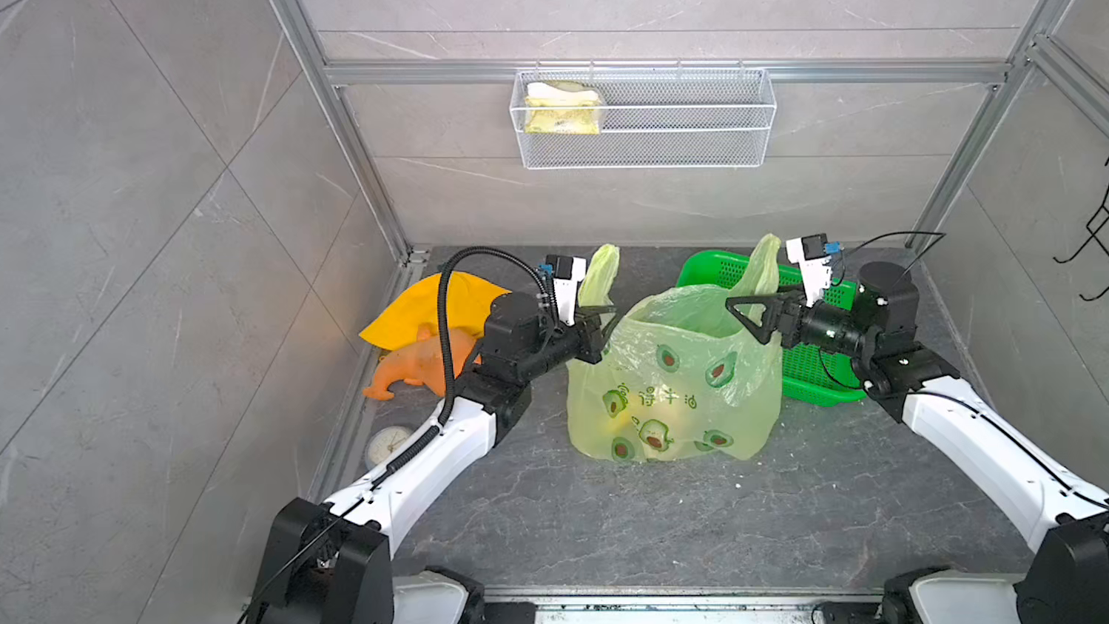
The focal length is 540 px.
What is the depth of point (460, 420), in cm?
56.3
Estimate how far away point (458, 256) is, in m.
0.648
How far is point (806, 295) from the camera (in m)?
0.693
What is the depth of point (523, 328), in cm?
62.4
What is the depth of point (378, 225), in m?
1.179
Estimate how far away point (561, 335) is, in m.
0.701
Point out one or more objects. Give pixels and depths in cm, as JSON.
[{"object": "yellow packet in basket", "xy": [566, 113], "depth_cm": 88.4}]
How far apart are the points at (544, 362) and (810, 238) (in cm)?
37.4
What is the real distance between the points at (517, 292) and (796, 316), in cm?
34.8
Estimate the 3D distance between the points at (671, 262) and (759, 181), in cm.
25.4
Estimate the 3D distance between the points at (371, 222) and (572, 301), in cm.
66.9
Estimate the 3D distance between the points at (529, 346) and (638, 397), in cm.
21.8
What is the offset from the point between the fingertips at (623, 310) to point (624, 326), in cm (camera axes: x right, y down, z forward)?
0.1, 2.4, -0.8
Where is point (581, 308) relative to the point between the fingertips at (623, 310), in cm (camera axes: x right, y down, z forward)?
-5.7, -0.5, -5.5
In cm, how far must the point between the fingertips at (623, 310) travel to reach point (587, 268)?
10.4
